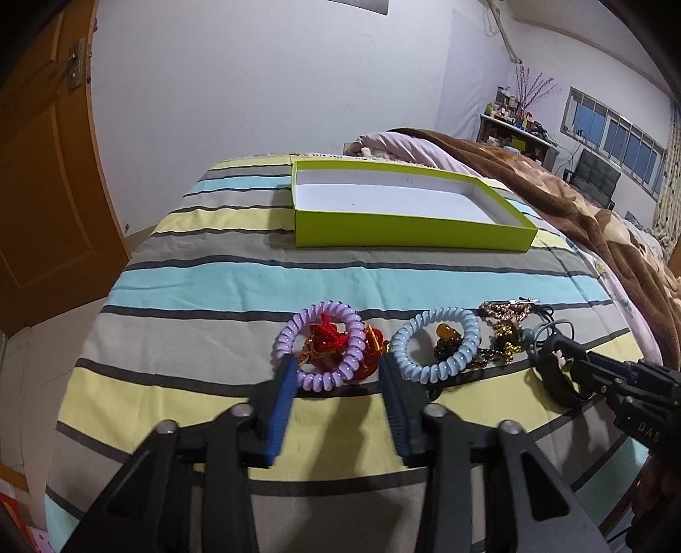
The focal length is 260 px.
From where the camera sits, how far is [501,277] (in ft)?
0.71

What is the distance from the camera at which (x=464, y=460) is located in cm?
5.2

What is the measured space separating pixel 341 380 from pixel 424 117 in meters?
1.97

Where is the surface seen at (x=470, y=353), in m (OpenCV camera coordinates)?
(0.069, 0.031, 0.121)

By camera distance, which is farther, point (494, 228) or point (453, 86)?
point (453, 86)

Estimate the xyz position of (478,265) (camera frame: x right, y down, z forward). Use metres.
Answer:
(0.138, -0.026, 0.227)

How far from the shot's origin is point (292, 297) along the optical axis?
0.18 metres

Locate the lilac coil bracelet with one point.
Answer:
(320, 346)

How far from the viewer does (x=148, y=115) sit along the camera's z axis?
69.7 cm

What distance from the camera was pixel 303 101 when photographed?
104.7 cm

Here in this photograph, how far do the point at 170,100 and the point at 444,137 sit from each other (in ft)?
3.58

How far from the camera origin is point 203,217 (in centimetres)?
24.7

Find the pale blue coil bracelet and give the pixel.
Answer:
(438, 340)

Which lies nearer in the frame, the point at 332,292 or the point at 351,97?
the point at 332,292

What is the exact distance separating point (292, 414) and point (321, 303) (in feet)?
0.21

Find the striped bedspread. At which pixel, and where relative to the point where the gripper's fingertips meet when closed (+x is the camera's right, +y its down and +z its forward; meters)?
(255,272), offset (-0.061, -0.050, 0.060)

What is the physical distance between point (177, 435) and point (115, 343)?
122mm

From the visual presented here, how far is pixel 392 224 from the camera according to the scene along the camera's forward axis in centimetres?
21.2

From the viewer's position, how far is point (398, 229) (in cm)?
21.7

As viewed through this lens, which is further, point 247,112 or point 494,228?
point 247,112
